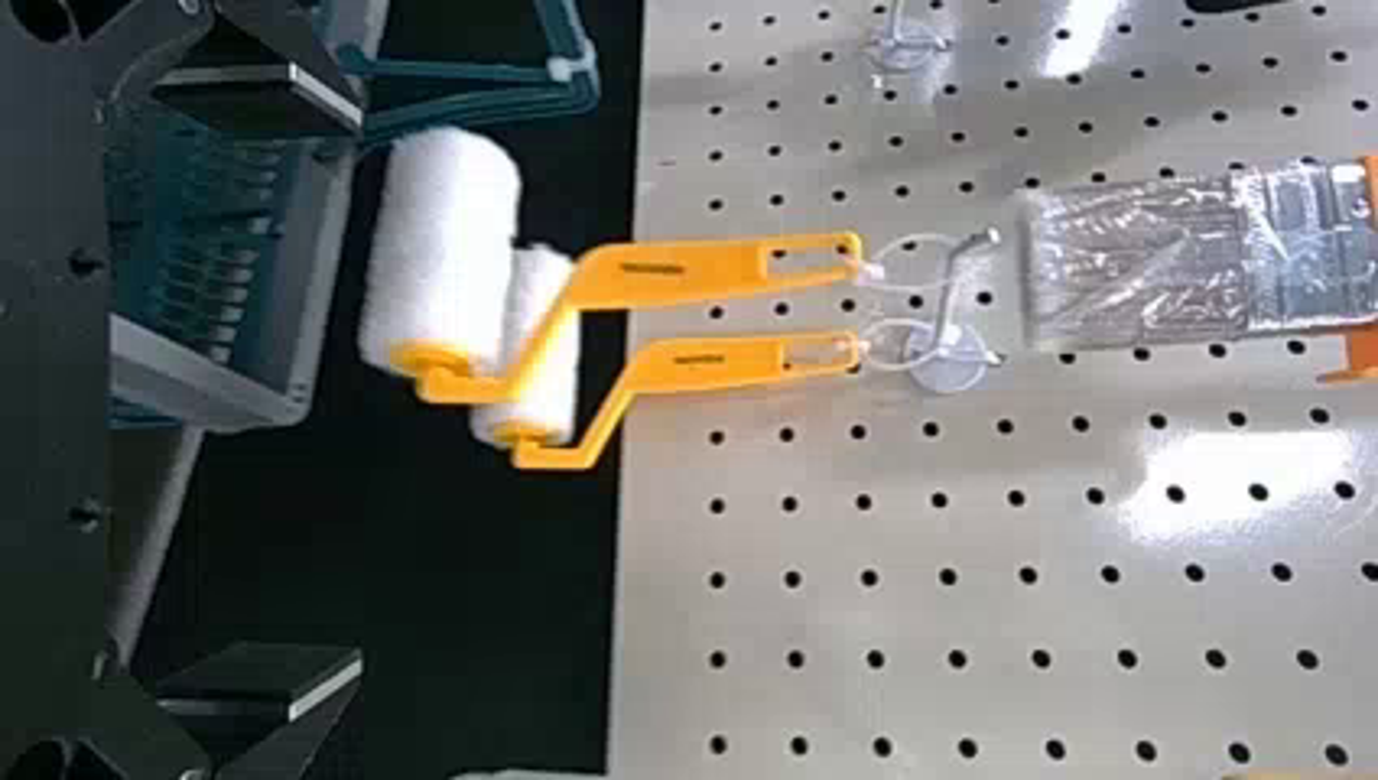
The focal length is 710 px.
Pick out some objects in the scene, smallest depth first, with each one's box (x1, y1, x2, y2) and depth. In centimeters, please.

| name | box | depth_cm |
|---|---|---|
| teal plastic basket | [104, 0, 387, 429] | 29.2 |
| metal pegboard hook | [868, 0, 952, 75] | 35.7 |

